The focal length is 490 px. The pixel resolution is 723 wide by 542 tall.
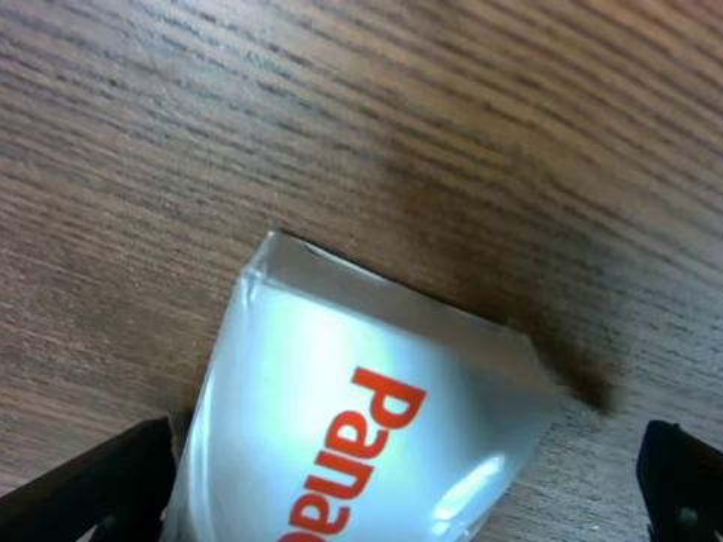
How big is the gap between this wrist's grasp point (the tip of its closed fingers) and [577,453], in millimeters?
39

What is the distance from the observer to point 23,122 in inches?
3.46

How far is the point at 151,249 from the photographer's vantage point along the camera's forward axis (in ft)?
0.306

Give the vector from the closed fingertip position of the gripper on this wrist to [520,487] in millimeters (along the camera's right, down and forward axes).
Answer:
(27, 14, 10)

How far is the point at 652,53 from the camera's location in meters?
0.076

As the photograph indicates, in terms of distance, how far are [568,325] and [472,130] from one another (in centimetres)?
4.2

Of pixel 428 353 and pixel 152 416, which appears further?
pixel 152 416

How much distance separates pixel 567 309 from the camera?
91mm

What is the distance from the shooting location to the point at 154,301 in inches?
3.81

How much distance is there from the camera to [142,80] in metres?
0.084

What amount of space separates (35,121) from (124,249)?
0.99 inches

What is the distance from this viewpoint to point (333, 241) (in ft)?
0.296

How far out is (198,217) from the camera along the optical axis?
0.298 feet

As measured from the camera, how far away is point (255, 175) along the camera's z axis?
8.8cm

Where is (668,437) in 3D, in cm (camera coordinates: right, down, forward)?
(5.4, 2.9, 8.0)

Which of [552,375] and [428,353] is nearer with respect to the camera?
[428,353]

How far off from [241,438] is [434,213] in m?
0.048

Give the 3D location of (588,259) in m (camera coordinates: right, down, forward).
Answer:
(0.042, -0.002, 0.088)

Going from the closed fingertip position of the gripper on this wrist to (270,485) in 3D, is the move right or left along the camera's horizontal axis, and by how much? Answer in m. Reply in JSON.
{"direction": "left", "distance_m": 0.022}

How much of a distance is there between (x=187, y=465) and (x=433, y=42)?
77 mm

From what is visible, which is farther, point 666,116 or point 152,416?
point 152,416

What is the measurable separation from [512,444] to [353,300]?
0.107 feet

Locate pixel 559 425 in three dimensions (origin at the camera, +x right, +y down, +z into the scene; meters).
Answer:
(0.042, 0.033, 0.099)
